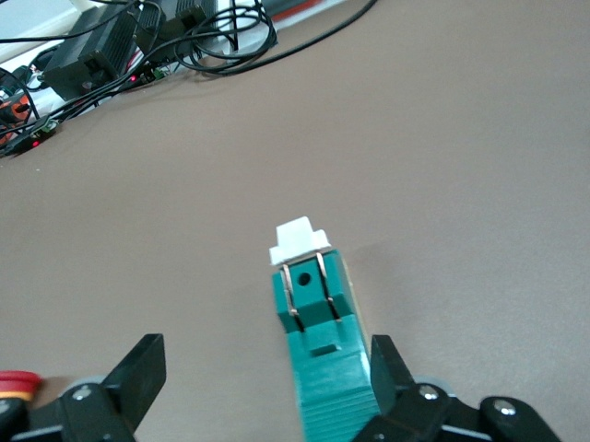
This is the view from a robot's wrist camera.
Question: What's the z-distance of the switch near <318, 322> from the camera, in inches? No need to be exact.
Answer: around 8 inches

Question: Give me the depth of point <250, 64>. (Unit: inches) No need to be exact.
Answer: around 18 inches

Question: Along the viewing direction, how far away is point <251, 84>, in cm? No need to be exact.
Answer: around 45 centimetres

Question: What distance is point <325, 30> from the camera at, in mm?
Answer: around 460 millimetres

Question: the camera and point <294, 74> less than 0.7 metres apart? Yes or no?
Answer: yes

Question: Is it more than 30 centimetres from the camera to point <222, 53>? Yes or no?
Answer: yes

